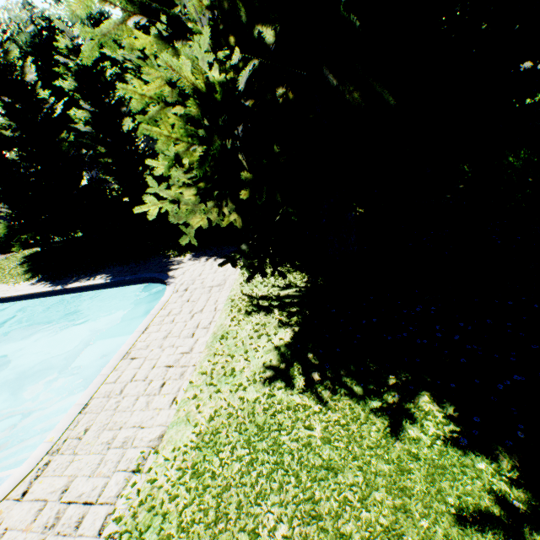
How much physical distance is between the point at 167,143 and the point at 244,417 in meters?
5.90

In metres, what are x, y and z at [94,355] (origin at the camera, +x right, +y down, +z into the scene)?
(-7.42, 3.63, 11.45)

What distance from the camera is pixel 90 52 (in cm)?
505

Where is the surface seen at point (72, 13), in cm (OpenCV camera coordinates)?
(-346, -452, 475)

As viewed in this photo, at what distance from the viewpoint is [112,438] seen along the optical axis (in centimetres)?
522

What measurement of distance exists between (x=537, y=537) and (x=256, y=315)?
20.1 feet

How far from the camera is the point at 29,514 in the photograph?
4.32m

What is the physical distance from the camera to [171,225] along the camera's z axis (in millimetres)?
20422

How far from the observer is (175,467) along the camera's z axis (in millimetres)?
4477

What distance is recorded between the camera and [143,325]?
8.56 metres

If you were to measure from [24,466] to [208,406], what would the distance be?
3518 millimetres

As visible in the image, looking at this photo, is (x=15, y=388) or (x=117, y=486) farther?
(x=15, y=388)

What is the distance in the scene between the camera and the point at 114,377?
6750 millimetres

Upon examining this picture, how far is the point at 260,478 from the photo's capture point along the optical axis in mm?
4055

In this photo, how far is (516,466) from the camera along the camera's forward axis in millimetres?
3504

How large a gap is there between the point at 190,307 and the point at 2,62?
21440 mm

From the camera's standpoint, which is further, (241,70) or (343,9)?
(241,70)

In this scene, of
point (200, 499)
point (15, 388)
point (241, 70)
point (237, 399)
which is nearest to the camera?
point (200, 499)

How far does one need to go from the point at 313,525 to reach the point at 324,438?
1.09m

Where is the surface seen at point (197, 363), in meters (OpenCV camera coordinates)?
(-1.78, 2.27, 6.57)

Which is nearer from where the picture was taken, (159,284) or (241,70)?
(241,70)

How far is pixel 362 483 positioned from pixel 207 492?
7.40 feet

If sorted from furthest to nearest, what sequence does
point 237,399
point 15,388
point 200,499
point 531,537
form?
point 15,388, point 237,399, point 200,499, point 531,537
